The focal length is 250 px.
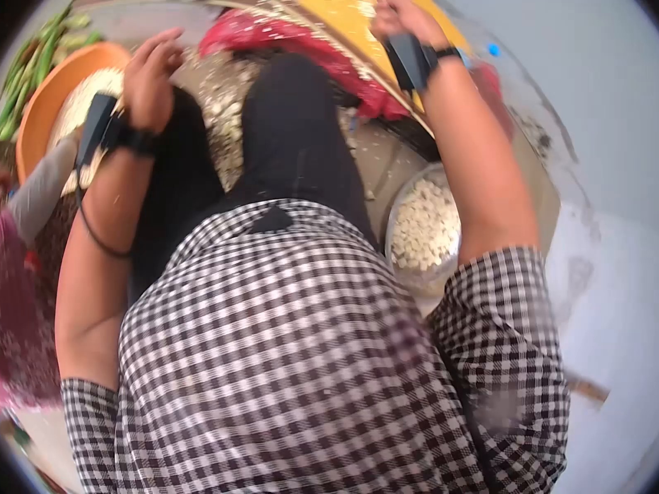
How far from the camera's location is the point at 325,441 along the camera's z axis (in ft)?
0.359

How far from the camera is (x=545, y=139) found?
1088 millimetres

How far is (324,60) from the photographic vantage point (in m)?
0.485

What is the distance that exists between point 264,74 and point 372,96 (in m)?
0.319

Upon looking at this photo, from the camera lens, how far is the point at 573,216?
151.5 centimetres

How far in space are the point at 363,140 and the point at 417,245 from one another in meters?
0.476

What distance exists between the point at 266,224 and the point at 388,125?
79.3 cm

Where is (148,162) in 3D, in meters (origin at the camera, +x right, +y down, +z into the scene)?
(-0.191, -0.088, 0.204)

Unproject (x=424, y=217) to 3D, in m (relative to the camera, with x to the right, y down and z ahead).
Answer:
(0.375, -0.116, 0.940)

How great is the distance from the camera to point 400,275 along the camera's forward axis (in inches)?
41.57

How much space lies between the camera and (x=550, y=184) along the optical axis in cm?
153.7

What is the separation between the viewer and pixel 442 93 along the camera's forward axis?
0.208 m

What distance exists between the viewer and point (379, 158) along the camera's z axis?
876mm

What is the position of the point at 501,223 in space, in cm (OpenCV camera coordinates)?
(16.6, -2.4, 20.3)

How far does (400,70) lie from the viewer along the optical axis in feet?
0.666

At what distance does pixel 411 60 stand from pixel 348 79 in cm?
40.6

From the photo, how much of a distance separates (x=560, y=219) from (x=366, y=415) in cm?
271.4
